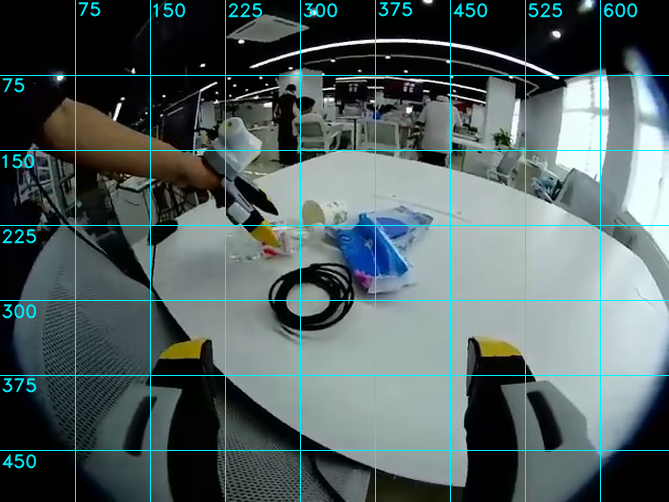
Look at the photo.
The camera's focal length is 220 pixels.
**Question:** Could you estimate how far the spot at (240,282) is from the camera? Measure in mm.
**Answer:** 326

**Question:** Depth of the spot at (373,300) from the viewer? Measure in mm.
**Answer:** 300

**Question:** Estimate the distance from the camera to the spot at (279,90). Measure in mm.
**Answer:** 4875

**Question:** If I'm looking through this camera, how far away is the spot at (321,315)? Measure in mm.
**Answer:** 270

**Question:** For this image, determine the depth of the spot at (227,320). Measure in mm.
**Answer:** 263

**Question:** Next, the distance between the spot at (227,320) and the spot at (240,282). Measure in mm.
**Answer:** 76

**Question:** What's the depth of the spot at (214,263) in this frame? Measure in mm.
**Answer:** 367

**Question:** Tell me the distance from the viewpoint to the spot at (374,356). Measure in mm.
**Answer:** 228

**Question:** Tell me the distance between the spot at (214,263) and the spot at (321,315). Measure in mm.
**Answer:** 238

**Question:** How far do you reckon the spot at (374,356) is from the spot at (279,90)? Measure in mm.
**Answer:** 6660

